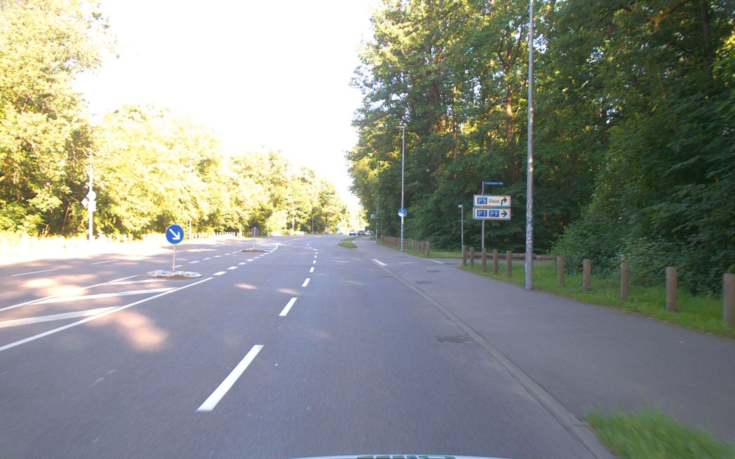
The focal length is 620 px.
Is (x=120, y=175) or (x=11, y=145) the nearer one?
(x=11, y=145)

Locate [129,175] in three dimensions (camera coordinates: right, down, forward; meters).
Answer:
(-20.31, -3.98, 51.45)

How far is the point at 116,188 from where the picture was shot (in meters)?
49.6

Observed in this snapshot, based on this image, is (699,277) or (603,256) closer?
(699,277)

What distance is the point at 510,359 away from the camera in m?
7.64

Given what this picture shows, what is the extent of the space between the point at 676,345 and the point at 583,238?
520 inches

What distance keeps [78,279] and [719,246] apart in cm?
1620

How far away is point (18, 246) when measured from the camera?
3763 centimetres

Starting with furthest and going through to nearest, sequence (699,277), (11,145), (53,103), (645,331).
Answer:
(53,103), (11,145), (699,277), (645,331)

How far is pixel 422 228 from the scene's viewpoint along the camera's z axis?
46.0 metres

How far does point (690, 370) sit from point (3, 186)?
4191 centimetres

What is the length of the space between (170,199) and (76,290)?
44418 mm

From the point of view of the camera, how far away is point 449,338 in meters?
9.27

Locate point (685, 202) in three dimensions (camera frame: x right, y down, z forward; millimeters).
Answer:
(6646, -468, 13162)

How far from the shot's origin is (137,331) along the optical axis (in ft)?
30.7

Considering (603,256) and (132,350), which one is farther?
(603,256)

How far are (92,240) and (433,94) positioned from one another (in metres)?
29.5

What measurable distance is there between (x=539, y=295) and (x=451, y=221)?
2797cm

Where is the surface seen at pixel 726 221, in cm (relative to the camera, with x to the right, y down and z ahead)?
(695, -9, 1216)

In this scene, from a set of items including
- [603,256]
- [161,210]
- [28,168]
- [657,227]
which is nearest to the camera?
[657,227]

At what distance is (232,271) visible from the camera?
75.1ft

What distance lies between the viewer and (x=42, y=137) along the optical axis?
33249 millimetres

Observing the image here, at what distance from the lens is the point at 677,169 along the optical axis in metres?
13.9
